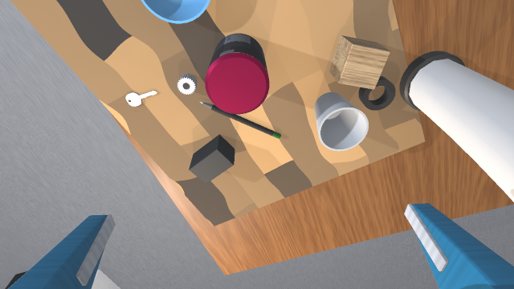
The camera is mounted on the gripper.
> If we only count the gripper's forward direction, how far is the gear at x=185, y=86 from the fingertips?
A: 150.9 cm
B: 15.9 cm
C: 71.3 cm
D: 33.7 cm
D
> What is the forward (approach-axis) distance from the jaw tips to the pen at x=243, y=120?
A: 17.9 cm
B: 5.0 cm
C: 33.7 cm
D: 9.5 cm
C
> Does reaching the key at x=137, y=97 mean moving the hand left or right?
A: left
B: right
A
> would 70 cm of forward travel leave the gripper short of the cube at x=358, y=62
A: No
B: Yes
A
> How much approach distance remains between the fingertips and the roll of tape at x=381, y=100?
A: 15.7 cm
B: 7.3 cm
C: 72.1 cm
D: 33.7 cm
D
